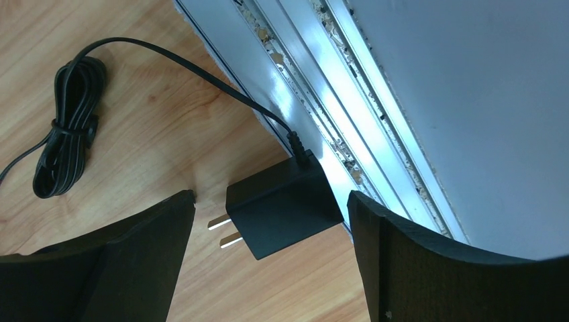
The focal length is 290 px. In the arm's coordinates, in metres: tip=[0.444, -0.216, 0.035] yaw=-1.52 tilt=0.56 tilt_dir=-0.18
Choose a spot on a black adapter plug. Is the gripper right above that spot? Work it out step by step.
Black adapter plug: at (281, 204)
Spot straight below the gripper: (270, 197)
Gap right in the picture ≈ 0.003 m
Gap up in the picture ≈ 0.004 m
Picture right, in the arm's axes = (cos(yaw), sin(yaw)) = (cos(-1.52), sin(-1.52)) = (0.051, -0.999)
Picture up, in the arm's axes = (-sin(yaw), cos(yaw)) = (0.999, 0.051)
Move = gap right * picture right + gap up * picture up = 0.003 * (0.051, -0.999) + 0.004 * (0.999, 0.051) = (0.004, -0.003) m
New position = tip + move = (0.444, -0.216) + (0.004, -0.003) = (0.448, -0.219) m
Length of the move = sqrt(0.004^2 + (-0.003)^2) = 0.005 m
Lined up (within 0.02 m)? 0.005 < 0.02, so yes
